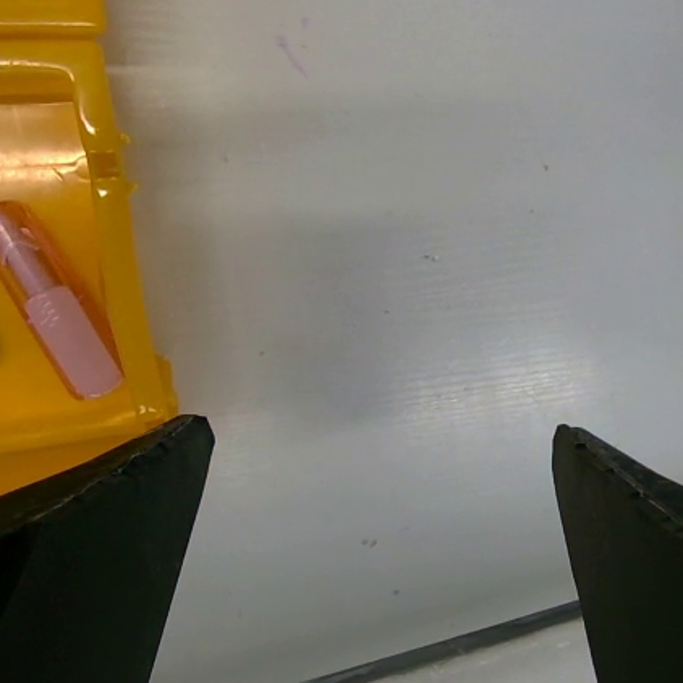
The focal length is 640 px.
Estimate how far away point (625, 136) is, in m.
0.337
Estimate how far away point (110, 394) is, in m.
0.280
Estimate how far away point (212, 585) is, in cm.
33.0
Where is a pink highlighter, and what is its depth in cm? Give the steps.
Position in the image: (12, 237)
Edge pixels: (25, 312), (70, 285)
Apparent size = sqrt((70 - 25)^2 + (312 - 285)^2) = 52 px
Actual size: about 2.1 cm
Depth = focal length * actual size / apparent size = 640 * 2.1 / 52 = 25.8 cm
